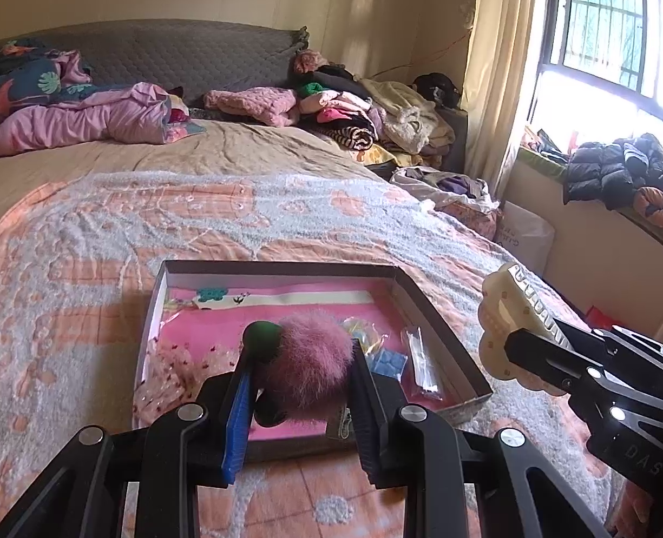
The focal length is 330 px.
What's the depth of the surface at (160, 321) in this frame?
11.9 in from the camera.
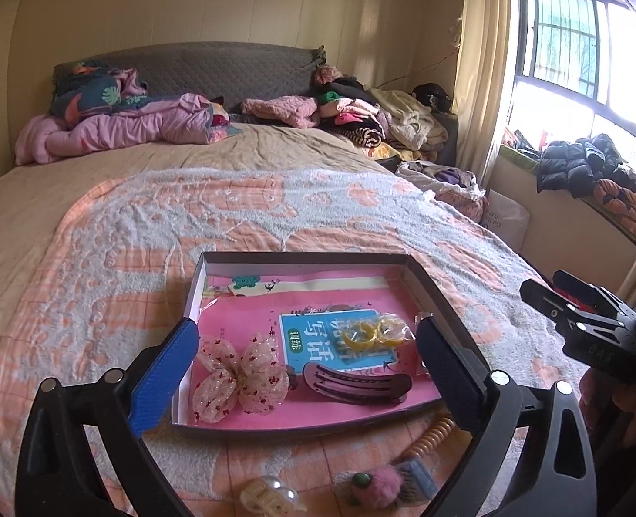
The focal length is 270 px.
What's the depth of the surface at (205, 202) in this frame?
20.0 in from the camera.
